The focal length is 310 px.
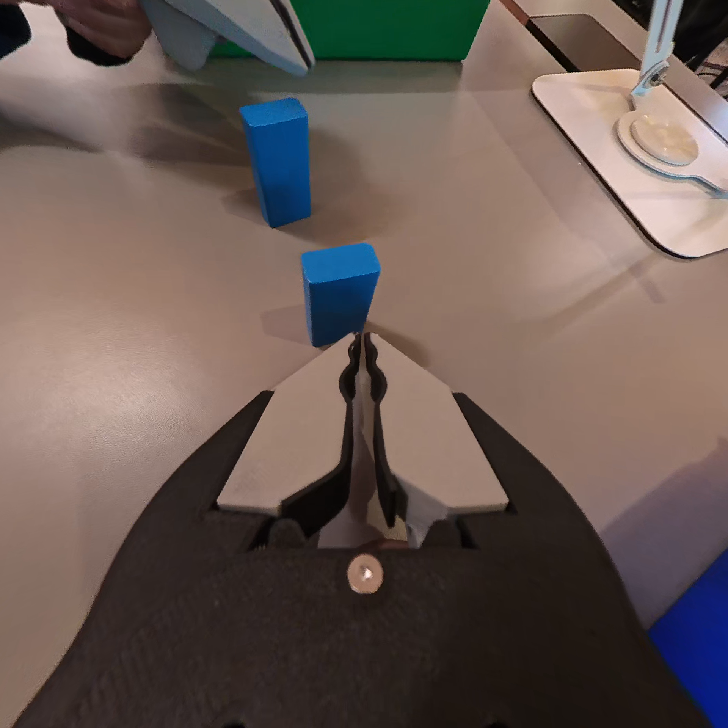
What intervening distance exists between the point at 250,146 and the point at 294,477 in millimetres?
163

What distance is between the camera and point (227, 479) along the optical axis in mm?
69

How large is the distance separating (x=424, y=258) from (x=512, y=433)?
4.80 inches

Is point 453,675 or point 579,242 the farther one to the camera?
point 579,242

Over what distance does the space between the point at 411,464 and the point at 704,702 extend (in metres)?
0.14

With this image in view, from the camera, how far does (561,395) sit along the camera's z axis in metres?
0.18

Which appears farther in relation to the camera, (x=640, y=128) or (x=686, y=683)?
(x=640, y=128)

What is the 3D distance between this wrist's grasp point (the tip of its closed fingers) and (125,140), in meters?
0.22

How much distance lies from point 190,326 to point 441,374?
0.14m

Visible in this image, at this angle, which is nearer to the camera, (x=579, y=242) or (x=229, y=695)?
(x=229, y=695)

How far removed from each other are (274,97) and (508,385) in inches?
11.02

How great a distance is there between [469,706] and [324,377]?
7.9 cm

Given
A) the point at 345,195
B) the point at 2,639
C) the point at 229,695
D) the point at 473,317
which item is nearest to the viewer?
the point at 229,695

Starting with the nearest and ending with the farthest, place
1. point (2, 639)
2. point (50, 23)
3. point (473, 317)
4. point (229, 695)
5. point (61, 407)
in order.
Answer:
point (229, 695), point (2, 639), point (61, 407), point (473, 317), point (50, 23)

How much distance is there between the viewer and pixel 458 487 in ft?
0.22

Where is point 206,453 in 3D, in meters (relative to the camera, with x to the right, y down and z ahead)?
(-0.039, 0.022, 0.075)

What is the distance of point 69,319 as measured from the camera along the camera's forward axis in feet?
0.52

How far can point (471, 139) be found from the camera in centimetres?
25.6

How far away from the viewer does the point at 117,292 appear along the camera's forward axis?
16.6 cm

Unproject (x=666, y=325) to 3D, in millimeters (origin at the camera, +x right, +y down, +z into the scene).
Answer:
(209, -27, 210)

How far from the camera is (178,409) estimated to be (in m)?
0.15

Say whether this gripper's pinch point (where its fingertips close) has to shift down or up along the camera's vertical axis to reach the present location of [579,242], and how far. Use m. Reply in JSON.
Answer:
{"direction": "up", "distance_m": 0.077}

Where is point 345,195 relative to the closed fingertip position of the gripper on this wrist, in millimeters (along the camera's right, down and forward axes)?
(-13, -104, 62)

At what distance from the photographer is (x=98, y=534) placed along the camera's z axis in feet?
0.42

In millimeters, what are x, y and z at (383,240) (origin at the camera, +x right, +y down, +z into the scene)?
(13, -82, 204)

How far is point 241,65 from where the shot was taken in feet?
0.82

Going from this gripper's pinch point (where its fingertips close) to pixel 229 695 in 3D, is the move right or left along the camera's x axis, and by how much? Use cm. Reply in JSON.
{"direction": "left", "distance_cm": 1.7}
